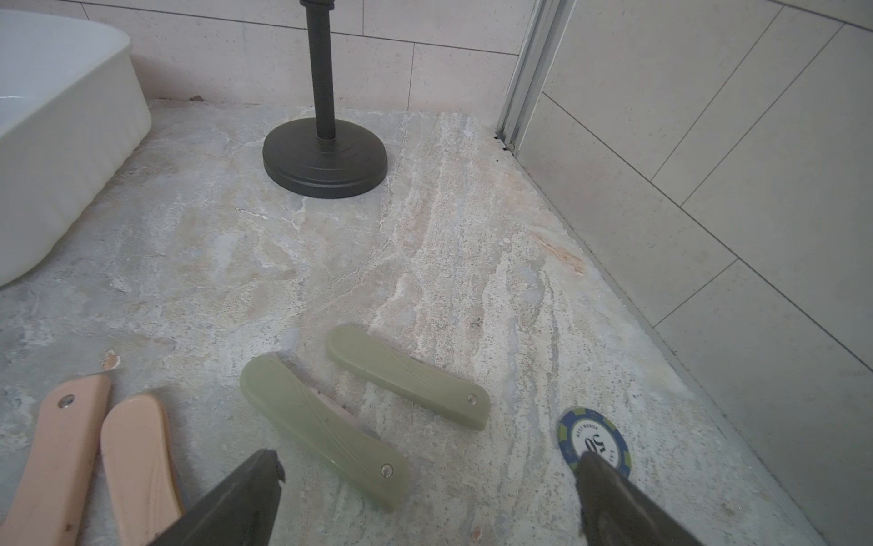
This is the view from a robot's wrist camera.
how much distance between gripper fingers and the blue poker chip at (x=592, y=439)
[metres] A rough figure will do. Reply in plain English.
Straight-line range from the fingertips to the blue poker chip at (x=592, y=439): 0.13 metres.
Relative to my gripper, is the folded grey-green knife at (x=325, y=426) on the left or the right? Answer in a sentence.
Relative to the end effector, the folded grey-green knife at (x=325, y=426) falls on the left.
How much more forward travel do the fingers need to be level with the folded grey-green knife at (x=325, y=426)? [metres] A rough figure will do. Answer in a sentence.
The folded grey-green knife at (x=325, y=426) lies ahead of the gripper tips, along the gripper axis, by 0.04 metres.
